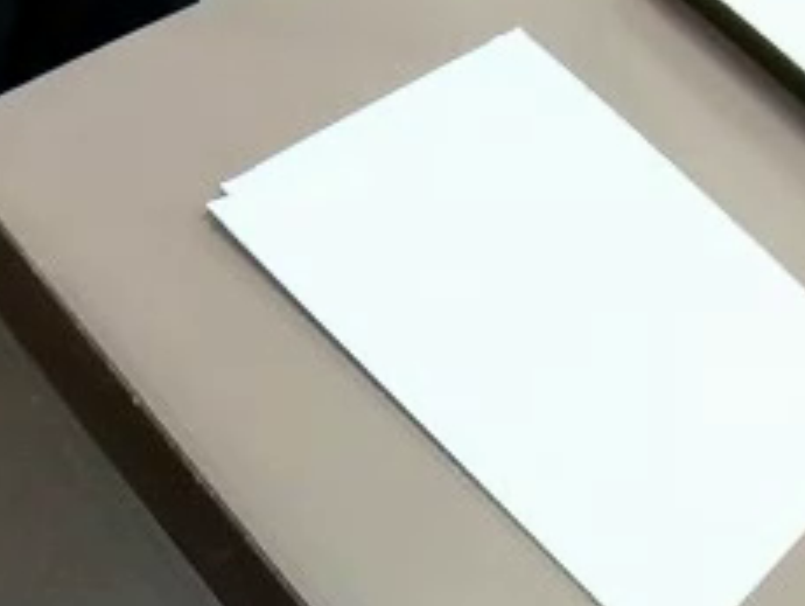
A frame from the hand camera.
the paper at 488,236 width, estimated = 0.30 m
